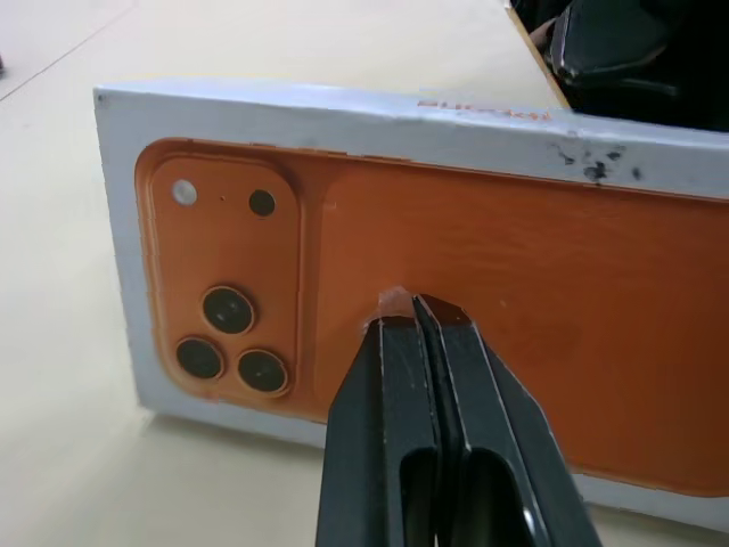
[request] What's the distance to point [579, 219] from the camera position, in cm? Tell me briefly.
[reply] Along the camera's viewing axis, point [579, 219] is 9.1 cm out.
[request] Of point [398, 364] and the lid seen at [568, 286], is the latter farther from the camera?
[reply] yes
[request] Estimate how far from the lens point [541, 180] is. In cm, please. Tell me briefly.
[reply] The distance from the camera to point [541, 180] is 8.9 cm.
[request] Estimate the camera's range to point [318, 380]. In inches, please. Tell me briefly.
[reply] The camera sees point [318, 380] at a depth of 4.6 in.
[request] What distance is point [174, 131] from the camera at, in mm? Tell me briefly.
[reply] Along the camera's viewing axis, point [174, 131] is 99 mm out.
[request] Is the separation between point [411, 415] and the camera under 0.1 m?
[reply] yes
